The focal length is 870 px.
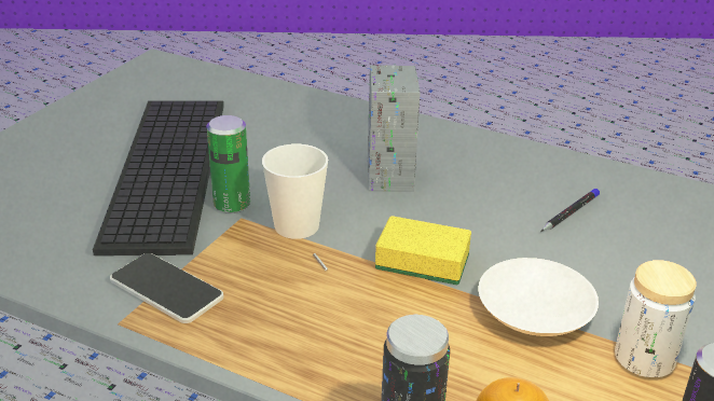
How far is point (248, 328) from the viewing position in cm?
103.6

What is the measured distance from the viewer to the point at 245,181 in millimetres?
1222

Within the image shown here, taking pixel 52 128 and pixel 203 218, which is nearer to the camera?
pixel 203 218

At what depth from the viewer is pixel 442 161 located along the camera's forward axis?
1375 millimetres

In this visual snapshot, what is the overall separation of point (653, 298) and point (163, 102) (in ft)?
2.97

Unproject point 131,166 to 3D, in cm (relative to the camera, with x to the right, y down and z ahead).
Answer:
(-34.1, -5.1, 131.3)

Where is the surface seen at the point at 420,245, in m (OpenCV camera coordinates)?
(0.081, 0.058, 1.115)

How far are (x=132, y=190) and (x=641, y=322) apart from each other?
0.73 meters

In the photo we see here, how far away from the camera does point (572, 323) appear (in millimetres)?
1036

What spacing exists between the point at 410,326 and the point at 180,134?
674 mm

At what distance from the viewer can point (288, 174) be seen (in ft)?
3.97

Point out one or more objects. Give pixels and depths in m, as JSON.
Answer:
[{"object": "jar", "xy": [655, 318], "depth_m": 0.924}, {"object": "phone", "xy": [167, 288], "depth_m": 1.084}, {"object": "sponge", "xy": [423, 250], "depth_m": 1.105}, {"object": "keyboard", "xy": [161, 182], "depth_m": 1.281}]

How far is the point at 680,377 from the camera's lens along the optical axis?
0.98m

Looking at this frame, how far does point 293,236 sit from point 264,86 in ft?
1.59

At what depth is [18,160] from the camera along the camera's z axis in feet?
4.45

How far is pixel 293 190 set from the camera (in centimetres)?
113.5

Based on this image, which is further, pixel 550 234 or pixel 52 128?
pixel 52 128
